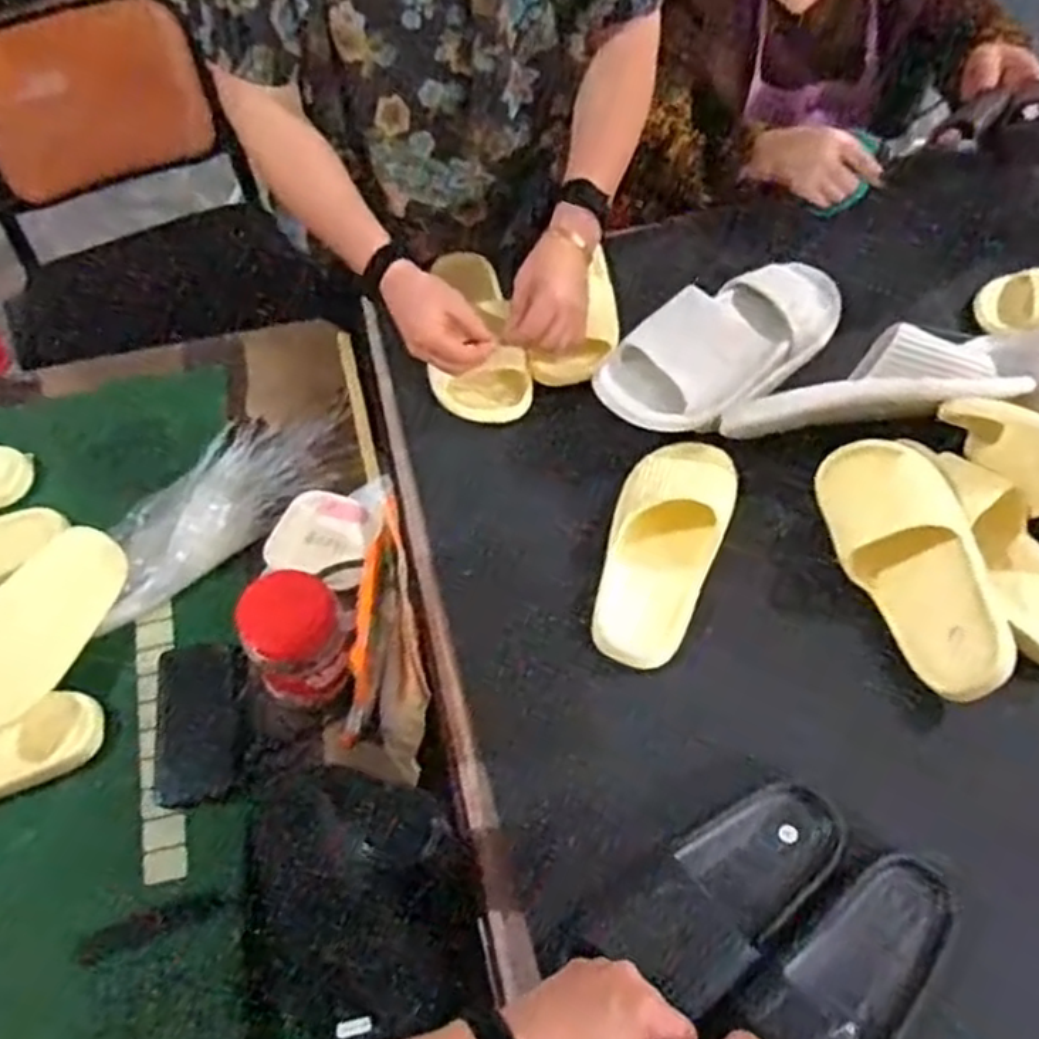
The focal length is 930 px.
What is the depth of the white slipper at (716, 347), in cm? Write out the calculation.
Edge pixels: (612, 413), (828, 276)
Real size across the line of sight ≈ 26.4 cm
Size in the image = √((828 - 612)² + (413 - 276)²) = 256 px
Depth = focal length × real size / size in the image = 930 × 26.4 / 256 = 95.9 cm
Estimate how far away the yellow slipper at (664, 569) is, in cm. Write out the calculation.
Edge pixels: (702, 442), (618, 664)
Real size across the line of sight ≈ 22.1 cm
Size in the image = √((702 - 618)² + (664 - 442)²) = 237 px
Depth = focal length × real size / size in the image = 930 × 22.1 / 237 = 86.7 cm
